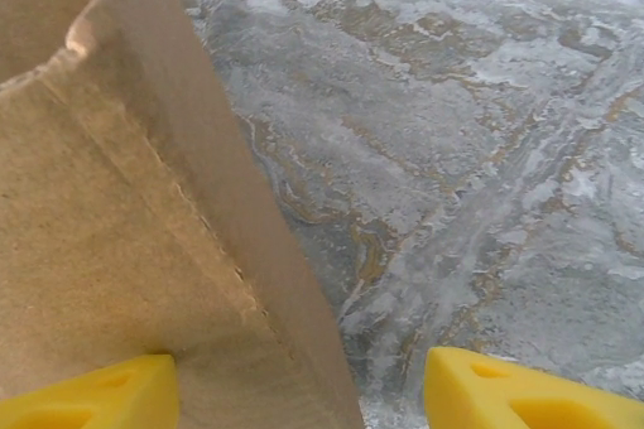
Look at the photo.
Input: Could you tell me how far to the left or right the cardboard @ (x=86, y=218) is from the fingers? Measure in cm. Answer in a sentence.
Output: The off-center distance of the cardboard @ (x=86, y=218) from the gripper centerline is 3 cm left.
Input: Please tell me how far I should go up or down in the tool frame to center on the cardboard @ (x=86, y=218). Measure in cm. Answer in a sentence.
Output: According to the wrist camera, the cardboard @ (x=86, y=218) sits relative to the claw's center line at 4 cm up.
